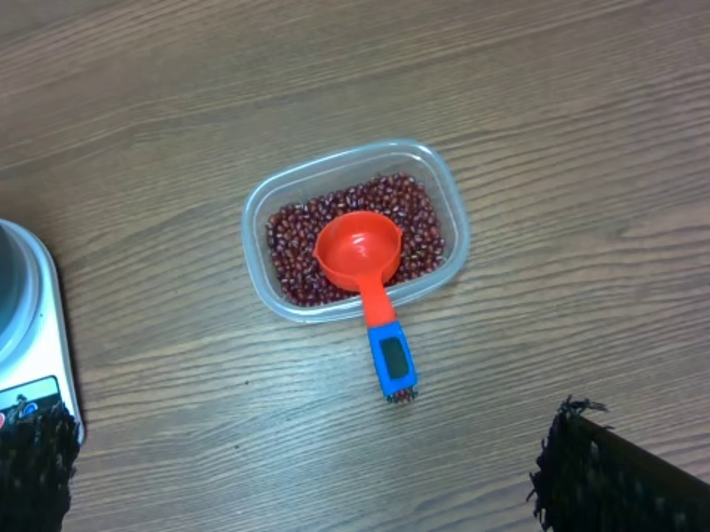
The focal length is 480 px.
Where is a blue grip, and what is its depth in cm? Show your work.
Pixel: (394, 361)
Opposite edges: (383, 326), (401, 389)
Span in the image = √((401 - 383)² + (389 - 326)²) = 66 px
True span ≈ 4.1 cm
Depth = focal length · true span / span in the image = 480 · 4.1 / 66 = 29.8 cm
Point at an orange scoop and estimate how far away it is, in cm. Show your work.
Pixel: (357, 251)
Opposite edges: (321, 266), (395, 271)
Span in the image = √((395 - 321)² + (271 - 266)²) = 74 px
True span ≈ 5.9 cm
Depth = focal length · true span / span in the image = 480 · 5.9 / 74 = 38.3 cm
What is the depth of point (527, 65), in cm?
44.5
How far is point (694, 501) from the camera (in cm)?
6.2
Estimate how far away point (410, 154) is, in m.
0.36
